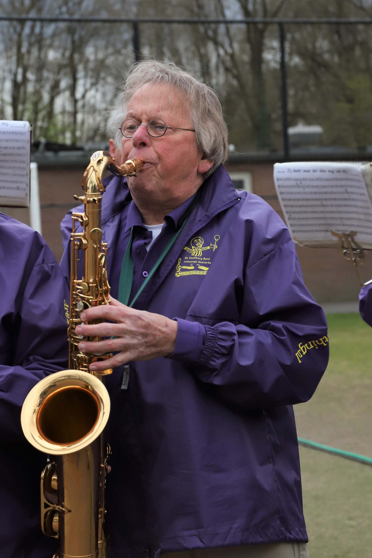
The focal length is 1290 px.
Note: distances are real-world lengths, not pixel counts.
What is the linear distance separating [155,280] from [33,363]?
1.59 feet

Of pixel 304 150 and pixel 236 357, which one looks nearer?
pixel 236 357

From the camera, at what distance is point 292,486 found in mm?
3669

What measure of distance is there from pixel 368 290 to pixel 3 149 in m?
1.95

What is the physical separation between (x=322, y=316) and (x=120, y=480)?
791 mm

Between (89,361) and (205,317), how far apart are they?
36 centimetres

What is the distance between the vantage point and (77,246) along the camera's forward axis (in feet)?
12.7

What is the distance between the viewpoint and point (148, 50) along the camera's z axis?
1976 cm

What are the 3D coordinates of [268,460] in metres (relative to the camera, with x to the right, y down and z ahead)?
(0.23, 0.51, 3.60)

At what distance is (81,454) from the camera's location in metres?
3.61

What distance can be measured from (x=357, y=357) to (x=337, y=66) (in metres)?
10.8

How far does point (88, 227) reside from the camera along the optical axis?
12.9 feet

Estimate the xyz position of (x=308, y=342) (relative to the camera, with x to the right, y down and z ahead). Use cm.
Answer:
(35, 18, 367)

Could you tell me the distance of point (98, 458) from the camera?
3674 millimetres

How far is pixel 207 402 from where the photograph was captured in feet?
11.9

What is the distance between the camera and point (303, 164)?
4.69 meters

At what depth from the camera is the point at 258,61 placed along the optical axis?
70.8 feet

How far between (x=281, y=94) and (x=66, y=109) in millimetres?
4135

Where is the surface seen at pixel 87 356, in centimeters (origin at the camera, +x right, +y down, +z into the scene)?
(-28, 22, 362)

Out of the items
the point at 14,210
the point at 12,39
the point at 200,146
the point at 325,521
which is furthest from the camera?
the point at 12,39

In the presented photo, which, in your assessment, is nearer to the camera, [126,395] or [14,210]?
[126,395]

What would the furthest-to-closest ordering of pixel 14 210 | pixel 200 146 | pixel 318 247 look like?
pixel 14 210
pixel 318 247
pixel 200 146

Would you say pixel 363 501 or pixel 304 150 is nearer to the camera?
pixel 363 501
